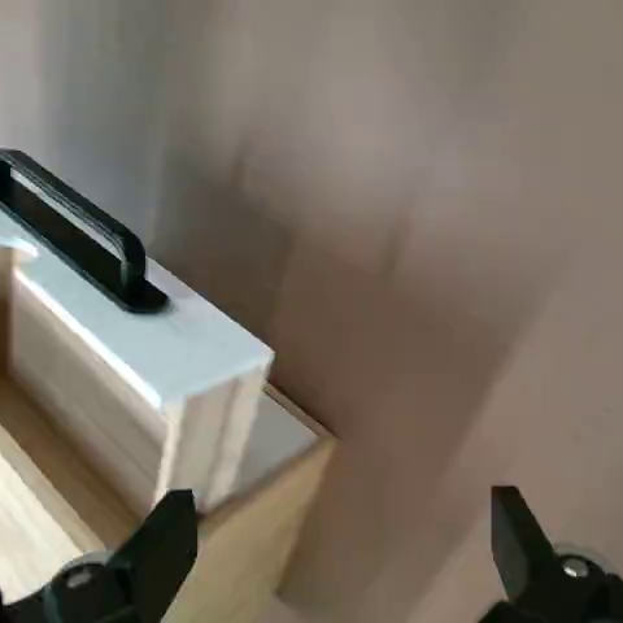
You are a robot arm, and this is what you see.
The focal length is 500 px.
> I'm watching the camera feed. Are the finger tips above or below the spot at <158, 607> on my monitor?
above
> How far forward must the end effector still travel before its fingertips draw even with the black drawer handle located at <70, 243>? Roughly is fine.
17 cm
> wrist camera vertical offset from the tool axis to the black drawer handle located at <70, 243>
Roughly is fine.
8 cm up
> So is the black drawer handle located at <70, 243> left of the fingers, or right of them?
left
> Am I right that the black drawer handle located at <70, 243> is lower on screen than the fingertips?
no
